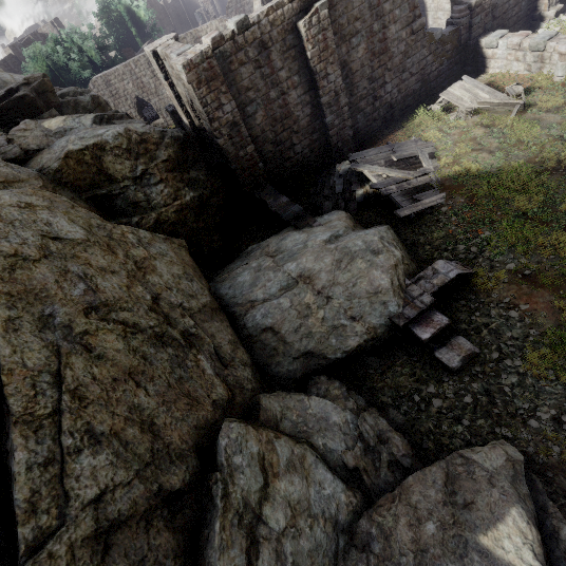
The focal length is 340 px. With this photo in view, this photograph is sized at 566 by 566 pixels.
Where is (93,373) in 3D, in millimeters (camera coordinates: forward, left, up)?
(6186, 3499, -1653)

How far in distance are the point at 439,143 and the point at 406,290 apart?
30.6 ft

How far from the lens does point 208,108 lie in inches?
504

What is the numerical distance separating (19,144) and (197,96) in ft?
22.2

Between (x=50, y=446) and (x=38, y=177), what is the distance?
9.01 metres

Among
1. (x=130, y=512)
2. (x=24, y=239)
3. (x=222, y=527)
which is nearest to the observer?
(x=130, y=512)

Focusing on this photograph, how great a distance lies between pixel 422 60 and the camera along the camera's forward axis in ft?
55.7

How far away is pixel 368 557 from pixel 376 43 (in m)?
18.3

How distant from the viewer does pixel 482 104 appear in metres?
15.4

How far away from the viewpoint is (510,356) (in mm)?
8641

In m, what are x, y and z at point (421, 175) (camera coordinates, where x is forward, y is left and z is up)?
(13.83, -5.65, 4.41)

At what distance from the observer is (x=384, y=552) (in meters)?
5.98

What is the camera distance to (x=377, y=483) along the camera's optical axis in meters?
7.08

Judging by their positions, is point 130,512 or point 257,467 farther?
point 257,467

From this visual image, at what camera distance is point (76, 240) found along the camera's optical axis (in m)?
8.40

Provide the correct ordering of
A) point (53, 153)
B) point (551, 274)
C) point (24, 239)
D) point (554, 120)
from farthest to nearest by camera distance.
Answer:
point (554, 120), point (53, 153), point (551, 274), point (24, 239)

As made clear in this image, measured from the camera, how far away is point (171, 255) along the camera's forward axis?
10.7m

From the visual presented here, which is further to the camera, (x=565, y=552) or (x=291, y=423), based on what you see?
(x=291, y=423)

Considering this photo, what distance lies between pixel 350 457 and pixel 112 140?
40.4 feet

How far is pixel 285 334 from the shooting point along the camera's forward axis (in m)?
10.2

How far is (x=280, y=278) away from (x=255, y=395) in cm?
387

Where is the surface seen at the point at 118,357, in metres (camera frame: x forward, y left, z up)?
(6.79, 3.33, -1.49)

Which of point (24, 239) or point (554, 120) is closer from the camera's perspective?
point (24, 239)
